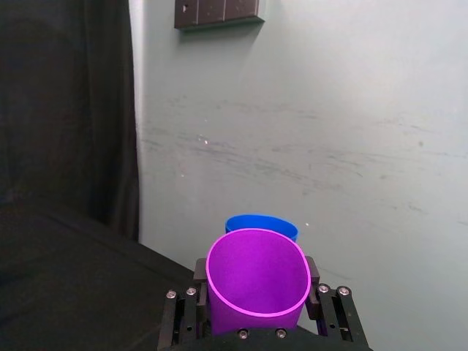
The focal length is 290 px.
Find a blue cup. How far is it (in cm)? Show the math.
Position in the image: (276, 224)
Edge pixels: (227, 221), (297, 230)
Apparent span = √((297 - 227)² + (230 - 221)²) = 71 px
Real span ≈ 6.4 cm
Distance = focal length × real span / apparent span = 290 × 6.4 / 71 = 26.1 cm
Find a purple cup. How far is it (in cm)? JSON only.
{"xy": [257, 268], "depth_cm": 16.9}
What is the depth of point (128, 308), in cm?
39.0
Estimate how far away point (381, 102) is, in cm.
53.7
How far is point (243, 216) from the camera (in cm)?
27.7
